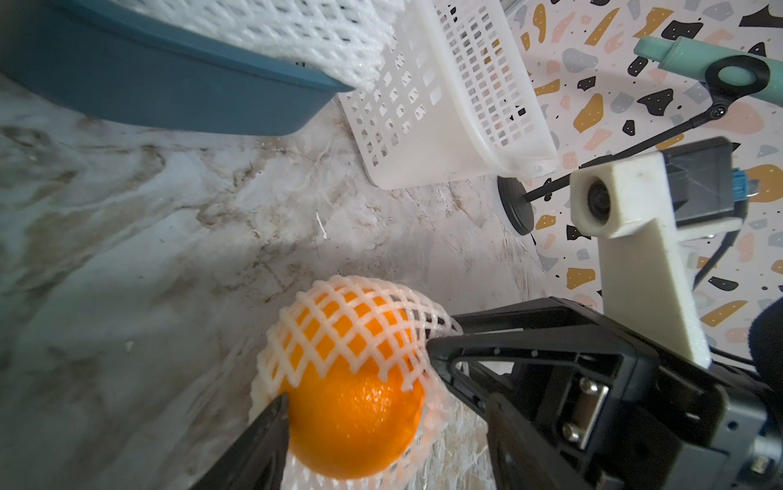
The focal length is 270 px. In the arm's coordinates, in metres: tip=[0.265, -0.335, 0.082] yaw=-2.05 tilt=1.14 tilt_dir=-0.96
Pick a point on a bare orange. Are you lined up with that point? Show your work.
Bare orange: pixel (355, 415)
Spot straight below the gripper: (381, 410)
Offset right in the image ≈ -0.008 m
Offset up in the image ≈ -0.002 m
Image right, in the arm's axes = (cos(yaw), sin(yaw)) = (cos(-2.05), sin(-2.05)) = (-0.461, -0.887)
Image up, in the arm's axes = (-sin(yaw), cos(yaw)) = (0.887, -0.461)
Move = offset right · image right + offset up · image up = -0.008 · (-0.461, -0.887) + (-0.002) · (0.887, -0.461) = (0.002, 0.008) m
Goal = tip + move = (0.265, -0.335) + (0.002, 0.008) = (0.267, -0.327) m
Length of the move = √(0.002² + 0.008²) = 0.008 m
Lined up (within 0.02 m)? 0.008 < 0.02, so yes
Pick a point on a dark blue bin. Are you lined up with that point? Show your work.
Dark blue bin: pixel (112, 63)
Spot straight below the gripper: (381, 410)
Offset right in the image ≈ -0.101 m
Offset up in the image ≈ 0.091 m
Image right, in the arm's axes = (cos(yaw), sin(yaw)) = (cos(-2.05), sin(-2.05)) = (-0.461, -0.887)
Image up, in the arm's axes = (-sin(yaw), cos(yaw)) = (0.887, -0.461)
Move = offset right · image right + offset up · image up = -0.101 · (-0.461, -0.887) + 0.091 · (0.887, -0.461) = (0.127, 0.048) m
Goal = tip + move = (0.265, -0.335) + (0.127, 0.048) = (0.392, -0.287) m
Length of the move = √(0.127² + 0.048²) = 0.136 m
Lined up (within 0.02 m)? 0.136 ≥ 0.02, so no
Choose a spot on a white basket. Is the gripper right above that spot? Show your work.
White basket: pixel (447, 119)
Spot straight below the gripper: (381, 410)
Offset right in the image ≈ 0.015 m
Offset up in the image ≈ 0.124 m
Image right, in the arm's axes = (cos(yaw), sin(yaw)) = (cos(-2.05), sin(-2.05)) = (-0.461, -0.887)
Image up, in the arm's axes = (-sin(yaw), cos(yaw)) = (0.887, -0.461)
Move = offset right · image right + offset up · image up = 0.015 · (-0.461, -0.887) + 0.124 · (0.887, -0.461) = (0.103, -0.070) m
Goal = tip + move = (0.265, -0.335) + (0.103, -0.070) = (0.368, -0.405) m
Length of the move = √(0.103² + (-0.070)²) = 0.125 m
Lined up (within 0.02 m)? 0.125 ≥ 0.02, so no
